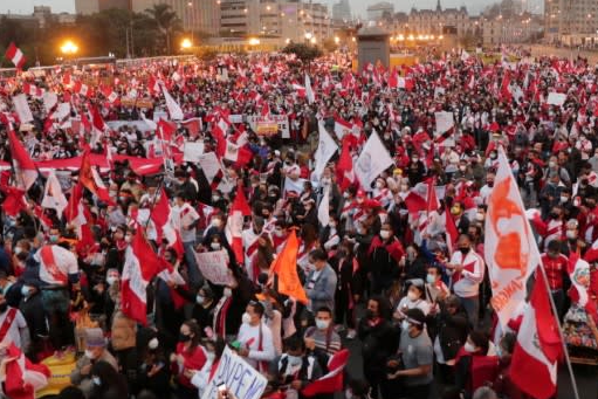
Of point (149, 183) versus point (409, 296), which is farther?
point (149, 183)

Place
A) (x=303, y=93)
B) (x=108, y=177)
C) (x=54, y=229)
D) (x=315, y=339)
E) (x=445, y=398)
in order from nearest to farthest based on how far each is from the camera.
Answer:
(x=445, y=398)
(x=315, y=339)
(x=54, y=229)
(x=108, y=177)
(x=303, y=93)

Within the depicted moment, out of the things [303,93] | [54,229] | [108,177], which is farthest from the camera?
[303,93]

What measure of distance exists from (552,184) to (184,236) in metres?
6.41

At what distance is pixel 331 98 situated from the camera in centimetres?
3110

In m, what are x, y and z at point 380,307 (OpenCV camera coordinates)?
(0.76, 0.99, 6.72)

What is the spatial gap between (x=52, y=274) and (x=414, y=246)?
4.31m

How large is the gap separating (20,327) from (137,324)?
1168 millimetres

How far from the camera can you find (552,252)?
27.0 ft

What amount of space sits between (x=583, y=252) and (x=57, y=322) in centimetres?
649

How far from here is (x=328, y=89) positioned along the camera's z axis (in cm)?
3596

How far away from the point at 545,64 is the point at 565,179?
39.1 metres

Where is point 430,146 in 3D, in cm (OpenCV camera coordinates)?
(313, -126, 1712)

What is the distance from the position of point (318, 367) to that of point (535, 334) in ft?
5.89

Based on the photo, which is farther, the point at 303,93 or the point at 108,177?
the point at 303,93

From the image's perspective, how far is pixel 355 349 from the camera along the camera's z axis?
9.14 meters

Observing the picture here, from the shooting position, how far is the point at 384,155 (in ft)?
39.7

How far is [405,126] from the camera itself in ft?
72.7

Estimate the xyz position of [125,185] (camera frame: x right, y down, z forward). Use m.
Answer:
(-3.19, -0.27, 13.69)

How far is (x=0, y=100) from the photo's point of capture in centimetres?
3400

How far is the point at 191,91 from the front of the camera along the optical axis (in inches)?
1502

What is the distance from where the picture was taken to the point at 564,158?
47.0ft
